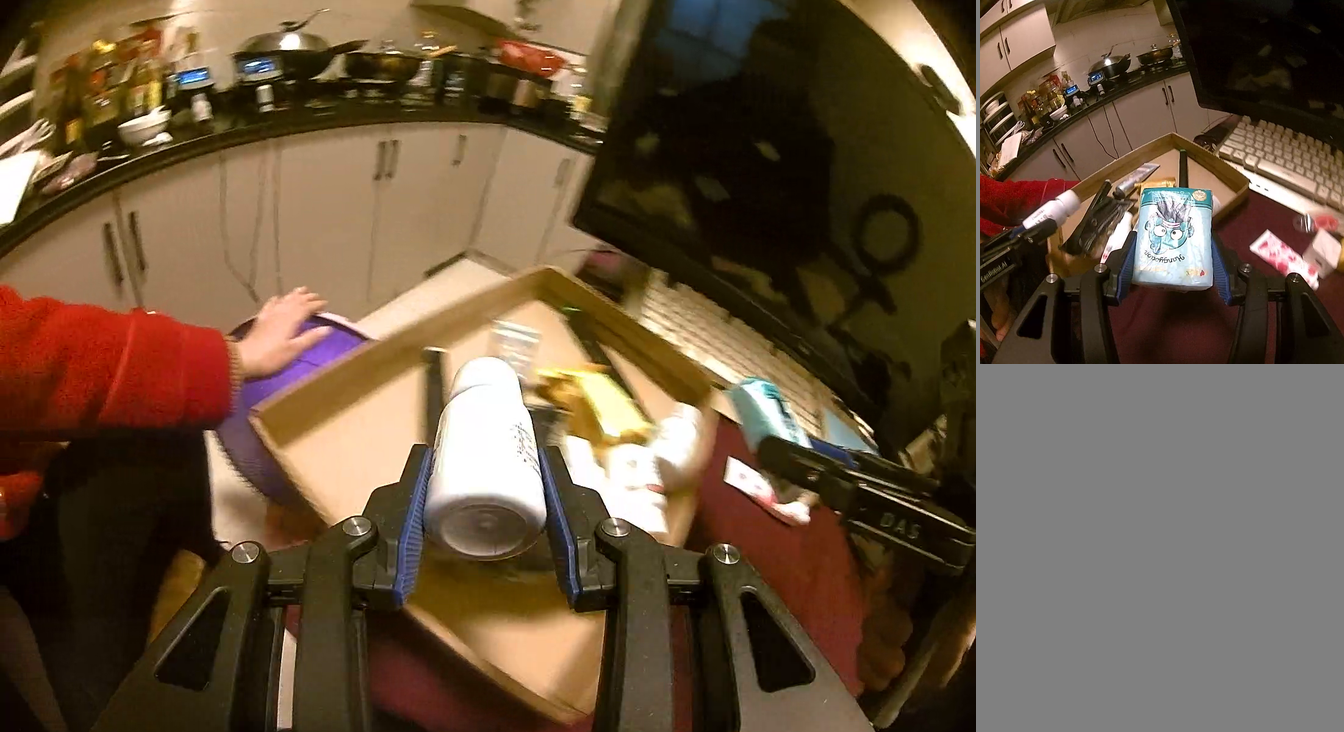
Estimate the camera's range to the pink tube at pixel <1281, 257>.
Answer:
14.9cm
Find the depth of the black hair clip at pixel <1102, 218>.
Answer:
23.0cm
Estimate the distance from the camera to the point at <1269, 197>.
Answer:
22.1cm
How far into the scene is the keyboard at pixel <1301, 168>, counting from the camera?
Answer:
20.5cm
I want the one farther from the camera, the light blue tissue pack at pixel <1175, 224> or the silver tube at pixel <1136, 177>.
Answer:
The silver tube
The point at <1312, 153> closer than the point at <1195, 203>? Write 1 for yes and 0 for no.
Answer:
0
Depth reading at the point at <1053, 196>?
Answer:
42.2cm
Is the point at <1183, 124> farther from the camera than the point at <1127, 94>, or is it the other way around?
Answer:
The point at <1183, 124>
